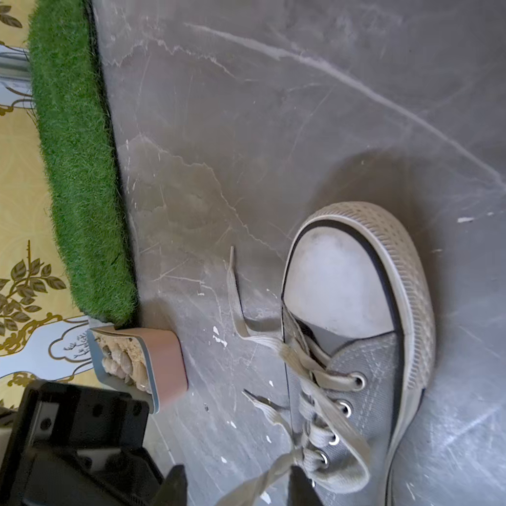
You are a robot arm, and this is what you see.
1. Sideways adjustment for the shoe at x=368, y=364?
Approximately 0.065 m right.
2. how far ahead of the gripper tips is the shoe at x=368, y=364 along its axis
0.066 m or so.
